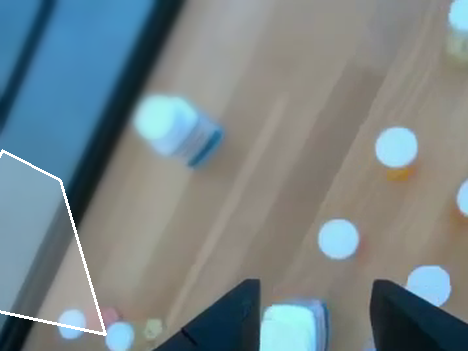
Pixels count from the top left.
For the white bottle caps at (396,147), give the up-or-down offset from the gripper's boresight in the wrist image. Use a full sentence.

In the end effector frame, the vertical misalignment between the approach axis and the white bottle caps at (396,147) is 1.3 centimetres up.

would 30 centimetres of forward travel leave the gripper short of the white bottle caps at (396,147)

No

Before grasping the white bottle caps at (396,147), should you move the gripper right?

Yes

